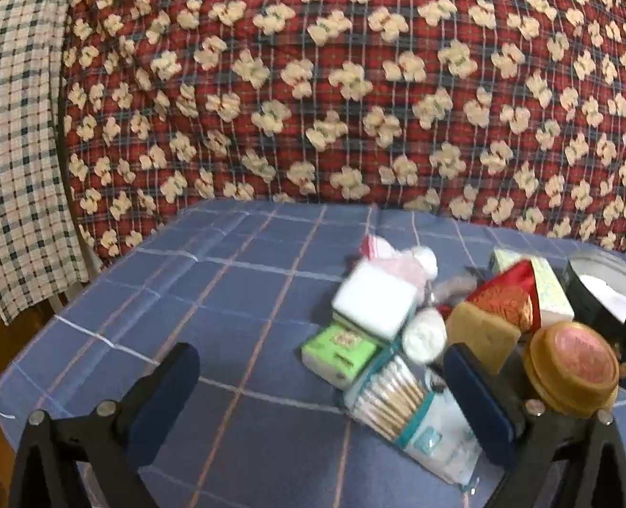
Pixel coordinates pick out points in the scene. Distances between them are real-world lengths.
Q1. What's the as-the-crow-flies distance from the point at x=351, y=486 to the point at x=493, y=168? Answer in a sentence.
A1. The point at x=493, y=168 lies at a distance from the point at x=351, y=486 of about 588 mm.

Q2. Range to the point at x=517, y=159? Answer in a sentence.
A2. The distance between the lens and the point at x=517, y=159 is 474 mm.

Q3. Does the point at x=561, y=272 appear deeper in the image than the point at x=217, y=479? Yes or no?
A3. yes

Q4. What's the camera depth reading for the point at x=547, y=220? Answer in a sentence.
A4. The photo places the point at x=547, y=220 at a depth of 524 mm.

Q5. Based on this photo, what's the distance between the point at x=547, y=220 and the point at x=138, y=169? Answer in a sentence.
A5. From the point at x=547, y=220 to the point at x=138, y=169 it is 1014 mm.

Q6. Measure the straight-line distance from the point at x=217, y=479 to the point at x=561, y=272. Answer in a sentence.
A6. The distance separating the point at x=217, y=479 and the point at x=561, y=272 is roughly 587 mm.

